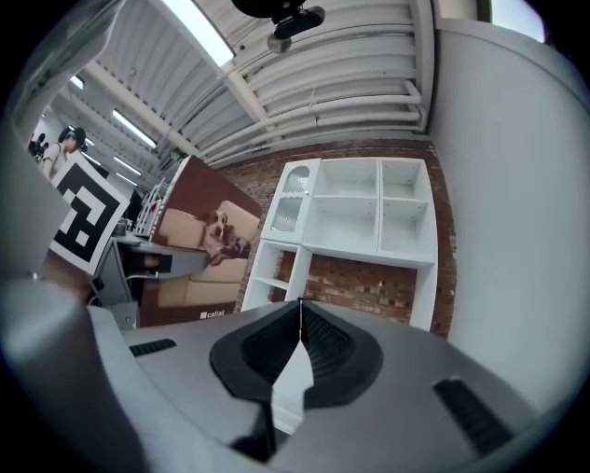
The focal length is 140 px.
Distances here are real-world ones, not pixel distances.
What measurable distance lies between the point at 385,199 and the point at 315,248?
18.84 inches

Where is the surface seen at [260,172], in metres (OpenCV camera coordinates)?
(-0.469, -0.866, 1.774)

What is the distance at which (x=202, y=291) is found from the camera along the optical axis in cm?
17.0

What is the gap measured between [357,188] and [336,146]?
714 mm

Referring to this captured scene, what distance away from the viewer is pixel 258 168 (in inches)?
72.19

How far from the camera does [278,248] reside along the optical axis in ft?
3.45

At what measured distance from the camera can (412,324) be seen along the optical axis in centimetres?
56.8

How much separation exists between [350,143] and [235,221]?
162.1cm

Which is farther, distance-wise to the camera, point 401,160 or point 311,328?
point 401,160

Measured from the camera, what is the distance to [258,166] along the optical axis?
1848 mm

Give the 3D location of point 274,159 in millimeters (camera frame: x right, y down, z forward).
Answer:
(-282, -1046, 1753)

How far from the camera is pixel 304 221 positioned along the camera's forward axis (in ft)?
2.66

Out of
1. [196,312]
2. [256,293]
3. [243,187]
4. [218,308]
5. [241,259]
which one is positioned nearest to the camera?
[196,312]

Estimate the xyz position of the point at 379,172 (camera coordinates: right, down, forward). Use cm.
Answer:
(51.7, -39.3, 73.4)

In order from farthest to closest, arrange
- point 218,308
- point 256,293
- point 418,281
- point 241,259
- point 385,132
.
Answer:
1. point 385,132
2. point 256,293
3. point 418,281
4. point 241,259
5. point 218,308

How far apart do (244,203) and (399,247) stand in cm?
93.5

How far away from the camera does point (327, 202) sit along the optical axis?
887 mm

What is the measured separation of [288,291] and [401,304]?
707 mm

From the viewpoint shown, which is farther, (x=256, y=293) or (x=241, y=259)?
(x=256, y=293)

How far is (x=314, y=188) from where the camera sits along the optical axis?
87.9cm

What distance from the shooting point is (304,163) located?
0.99 m

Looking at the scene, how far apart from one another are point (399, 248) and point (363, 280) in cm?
31.3
